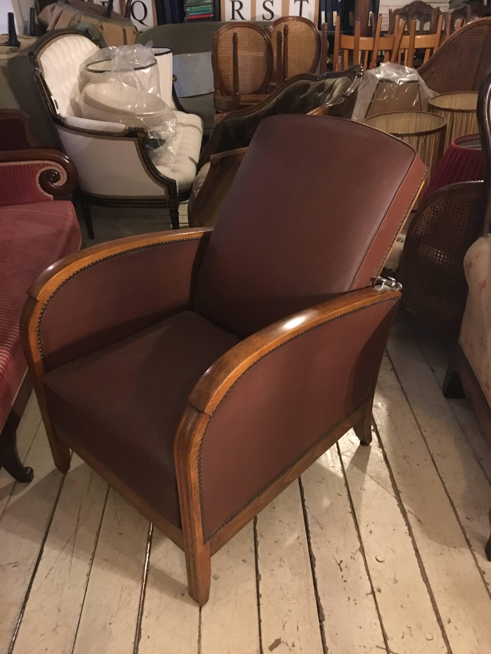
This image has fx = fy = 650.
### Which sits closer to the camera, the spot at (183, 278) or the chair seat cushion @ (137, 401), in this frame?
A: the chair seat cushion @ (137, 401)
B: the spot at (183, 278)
A: the chair seat cushion @ (137, 401)

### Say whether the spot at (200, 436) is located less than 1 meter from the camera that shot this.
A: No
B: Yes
A: No

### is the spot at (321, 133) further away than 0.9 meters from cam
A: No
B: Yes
B: Yes

